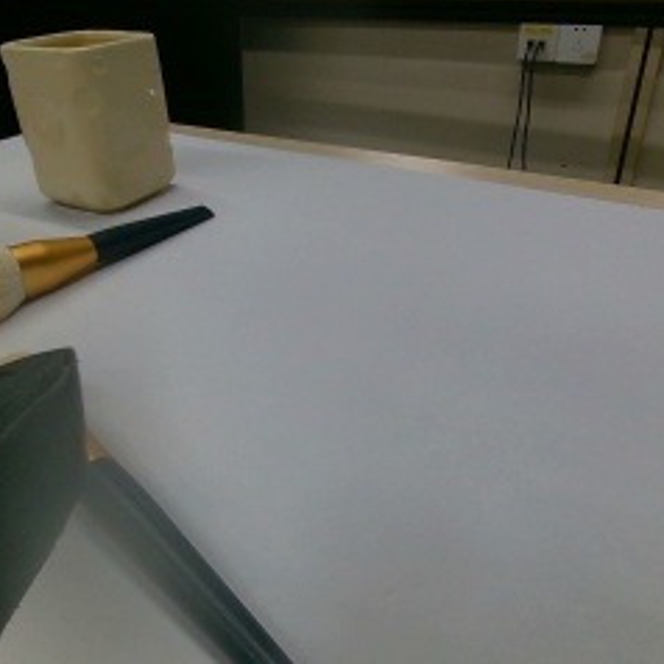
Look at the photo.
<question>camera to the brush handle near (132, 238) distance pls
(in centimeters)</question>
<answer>36.8</answer>
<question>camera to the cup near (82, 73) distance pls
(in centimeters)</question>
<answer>37.4</answer>
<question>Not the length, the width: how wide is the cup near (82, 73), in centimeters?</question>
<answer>9.7</answer>
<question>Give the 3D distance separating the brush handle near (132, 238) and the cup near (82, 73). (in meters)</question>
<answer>0.109</answer>
